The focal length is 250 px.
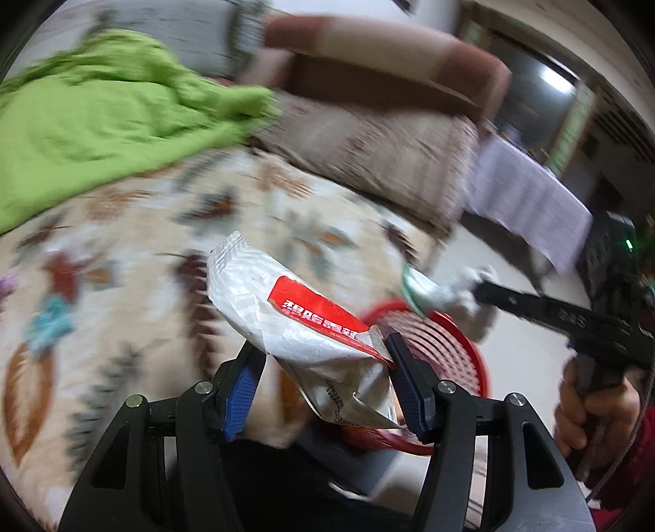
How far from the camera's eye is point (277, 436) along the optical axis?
21.3cm

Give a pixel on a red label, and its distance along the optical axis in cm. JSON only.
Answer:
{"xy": [294, 315], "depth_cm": 9.2}

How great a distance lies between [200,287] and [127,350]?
0.378 feet

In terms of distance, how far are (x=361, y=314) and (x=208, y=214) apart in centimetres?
29.0

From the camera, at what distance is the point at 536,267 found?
5.485 ft

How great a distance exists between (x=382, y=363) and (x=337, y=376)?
0.02 m

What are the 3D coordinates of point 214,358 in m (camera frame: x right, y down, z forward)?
(-0.107, 0.082, 0.215)

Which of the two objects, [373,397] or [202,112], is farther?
[202,112]

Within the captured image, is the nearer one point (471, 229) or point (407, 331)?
point (407, 331)

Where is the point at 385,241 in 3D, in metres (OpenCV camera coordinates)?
(0.106, -0.056, 0.441)

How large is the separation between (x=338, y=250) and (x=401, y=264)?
118mm

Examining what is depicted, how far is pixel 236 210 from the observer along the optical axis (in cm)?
40.3

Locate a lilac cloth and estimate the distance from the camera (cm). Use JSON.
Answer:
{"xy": [528, 192], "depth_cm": 123.9}

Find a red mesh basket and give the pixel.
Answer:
(442,356)

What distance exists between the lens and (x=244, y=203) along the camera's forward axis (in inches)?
16.71

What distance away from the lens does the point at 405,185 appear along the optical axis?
50.0cm

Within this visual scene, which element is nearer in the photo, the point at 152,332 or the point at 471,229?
the point at 152,332

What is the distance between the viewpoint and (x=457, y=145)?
1.567 feet

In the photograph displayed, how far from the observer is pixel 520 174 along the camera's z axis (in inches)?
48.08

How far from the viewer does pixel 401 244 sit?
45.4 centimetres
